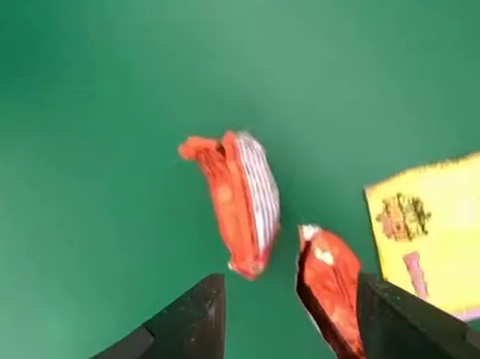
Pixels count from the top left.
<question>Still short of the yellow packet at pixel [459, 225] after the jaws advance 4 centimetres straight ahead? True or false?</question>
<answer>true</answer>
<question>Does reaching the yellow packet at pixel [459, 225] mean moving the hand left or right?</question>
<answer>right</answer>
